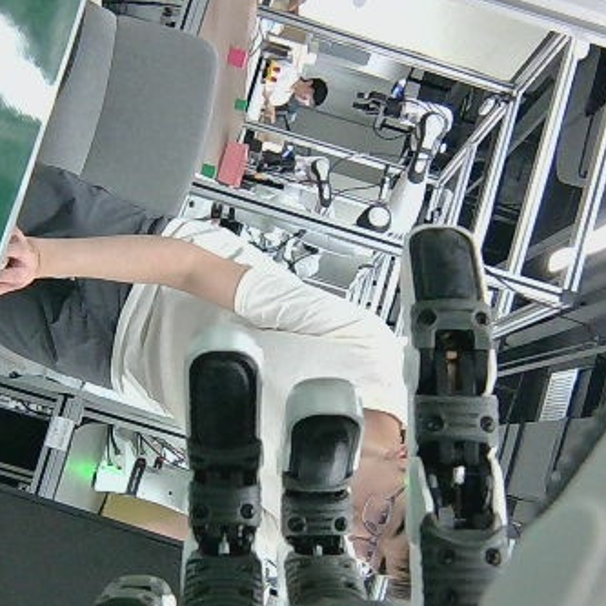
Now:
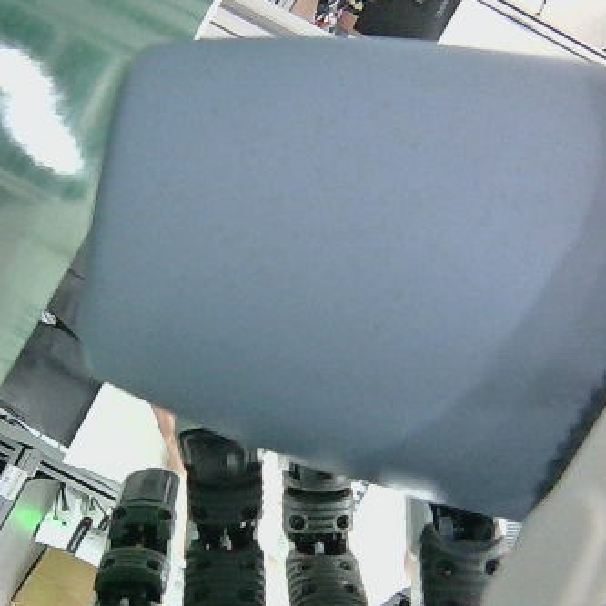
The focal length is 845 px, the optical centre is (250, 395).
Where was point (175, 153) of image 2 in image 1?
out of view
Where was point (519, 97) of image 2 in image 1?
out of view
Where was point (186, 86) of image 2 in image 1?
out of view
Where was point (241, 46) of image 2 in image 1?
out of view
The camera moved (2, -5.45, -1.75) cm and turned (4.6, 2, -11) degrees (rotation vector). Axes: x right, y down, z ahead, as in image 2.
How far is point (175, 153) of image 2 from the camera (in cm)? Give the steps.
Match in image 1: out of view, so can't triangulate
Depth by eye ≈ 10.6 cm
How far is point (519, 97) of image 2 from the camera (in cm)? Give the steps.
Match in image 1: out of view, so can't triangulate
Depth by eye ≈ 9.7 cm
